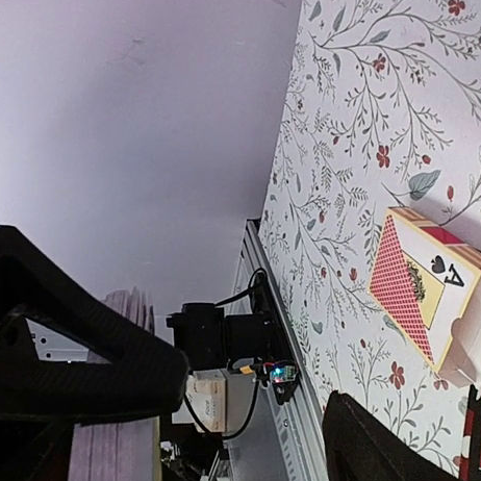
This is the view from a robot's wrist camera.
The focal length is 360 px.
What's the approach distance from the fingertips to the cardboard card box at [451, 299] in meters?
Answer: 0.057m along the approach axis.
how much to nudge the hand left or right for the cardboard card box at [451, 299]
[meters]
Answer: 0.121m to the right or so.
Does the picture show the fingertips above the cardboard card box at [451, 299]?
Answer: No.
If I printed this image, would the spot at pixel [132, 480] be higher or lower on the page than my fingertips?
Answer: The spot at pixel [132, 480] is lower in the image.
